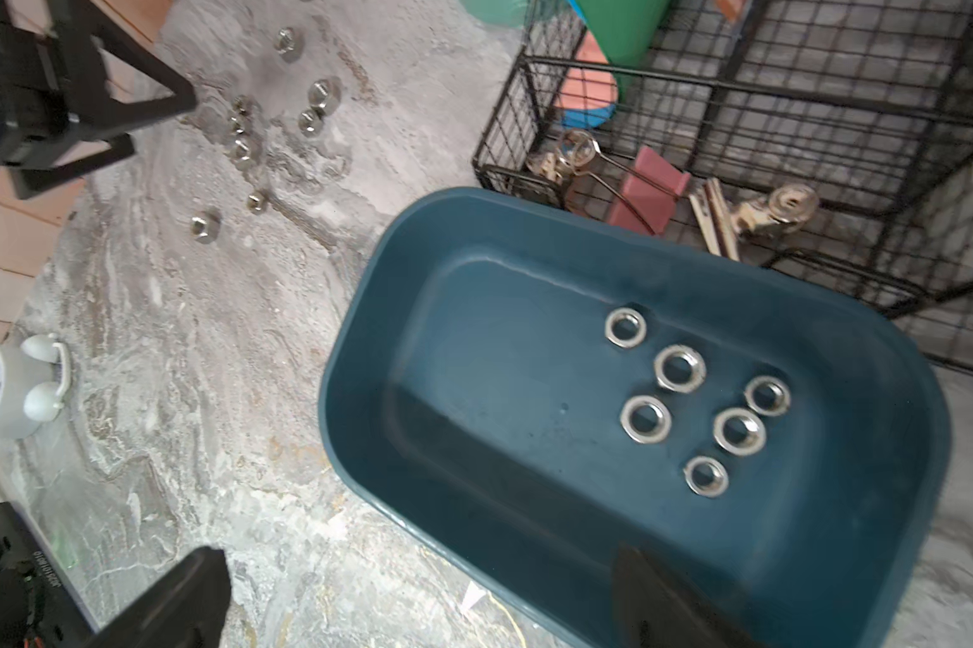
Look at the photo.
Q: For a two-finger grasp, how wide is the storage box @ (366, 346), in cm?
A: 16.5
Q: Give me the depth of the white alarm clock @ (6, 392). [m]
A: 0.401
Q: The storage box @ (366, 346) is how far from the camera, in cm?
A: 26.2
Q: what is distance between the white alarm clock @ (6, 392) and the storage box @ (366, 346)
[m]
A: 0.388
